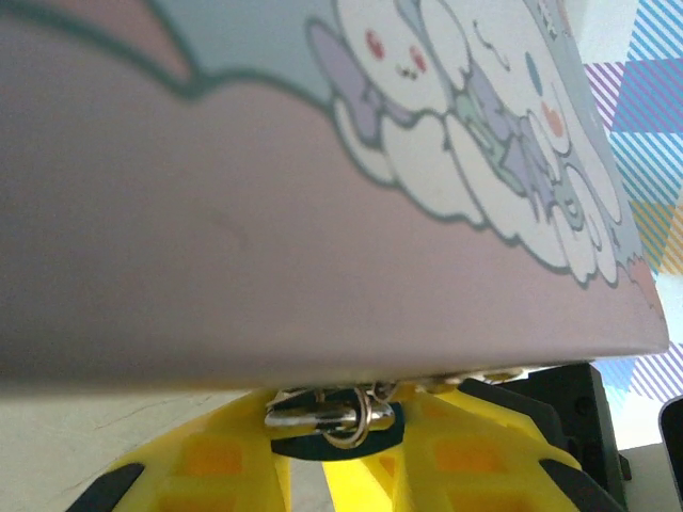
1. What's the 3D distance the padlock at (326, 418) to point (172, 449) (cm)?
around 2.5 cm
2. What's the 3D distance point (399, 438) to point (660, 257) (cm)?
around 62.8 cm
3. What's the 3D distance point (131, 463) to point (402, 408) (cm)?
around 4.6 cm
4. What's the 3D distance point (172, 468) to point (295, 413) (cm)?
around 2.2 cm
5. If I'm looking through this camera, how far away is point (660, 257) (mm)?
around 543 mm
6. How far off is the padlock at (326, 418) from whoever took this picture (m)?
around 0.071 m
